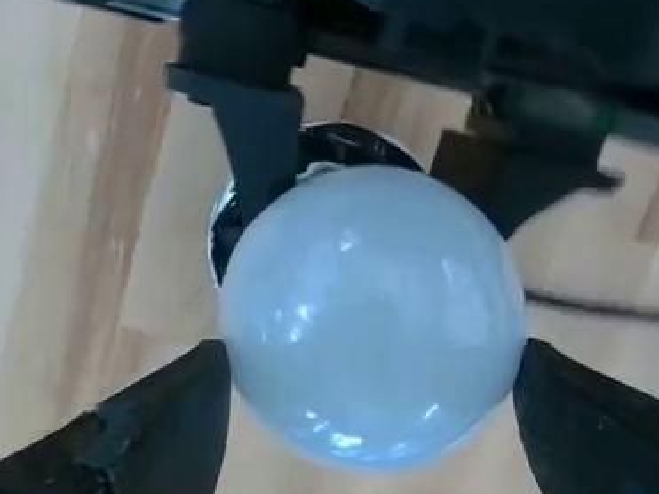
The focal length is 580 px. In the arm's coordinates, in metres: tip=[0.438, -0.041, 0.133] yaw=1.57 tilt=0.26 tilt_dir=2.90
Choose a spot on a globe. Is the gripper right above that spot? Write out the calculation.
Globe: at (370, 310)
Going straight down, the gripper lands at: (375, 365)
Offset right in the image ~ -0.003 m
Offset up in the image ~ 0.013 m
Image right, in the arm's axes = (cos(yaw), sin(yaw)) = (cos(1.57), sin(1.57)) = (0.001, 1.000)
Image up, in the arm's axes = (-sin(yaw), cos(yaw)) = (-1.000, 0.001)
Move = offset right * image right + offset up * image up = -0.003 * (0.001, 1.000) + 0.013 * (-1.000, 0.001) = (-0.013, -0.003) m
Goal = tip + move = (0.438, -0.041) + (-0.013, -0.003) = (0.425, -0.044) m
Distance to move = sqrt((-0.013)**2 + (-0.003)**2) = 0.013 m
Lined up (within 0.02 m)? 0.013 < 0.02, so yes
